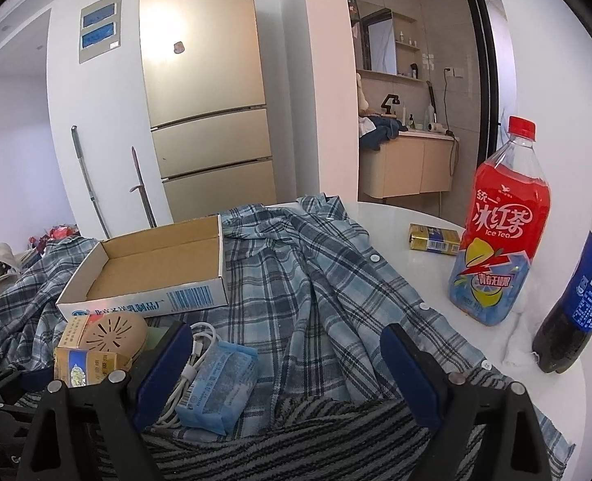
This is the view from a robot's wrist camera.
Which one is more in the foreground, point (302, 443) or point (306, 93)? Point (302, 443)
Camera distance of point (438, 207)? 193.1 cm
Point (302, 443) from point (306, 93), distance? 141.0 cm
